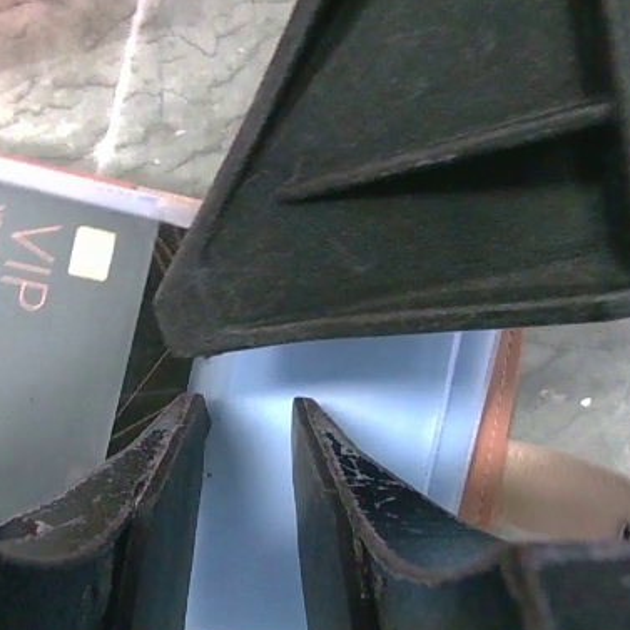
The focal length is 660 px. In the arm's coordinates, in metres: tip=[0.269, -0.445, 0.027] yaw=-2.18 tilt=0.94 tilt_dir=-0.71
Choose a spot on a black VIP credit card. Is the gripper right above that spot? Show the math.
Black VIP credit card: pixel (40, 356)
Spot straight below the gripper: (253, 415)
Gap right in the image ~ -0.051 m
Gap up in the image ~ 0.015 m
Image right, in the arm's axes = (cos(yaw), sin(yaw)) = (cos(-2.18), sin(-2.18)) = (-0.572, -0.820)
Image up, in the arm's axes = (-sin(yaw), cos(yaw)) = (0.820, -0.572)
Move = gap right * image right + gap up * image up = -0.051 * (-0.572, -0.820) + 0.015 * (0.820, -0.572) = (0.041, 0.033) m
Goal = tip + move = (0.269, -0.445) + (0.041, 0.033) = (0.310, -0.412) m
Distance to move = sqrt(0.041**2 + 0.033**2) = 0.053 m
Lined up (within 0.02 m)? 0.053 >= 0.02, so no
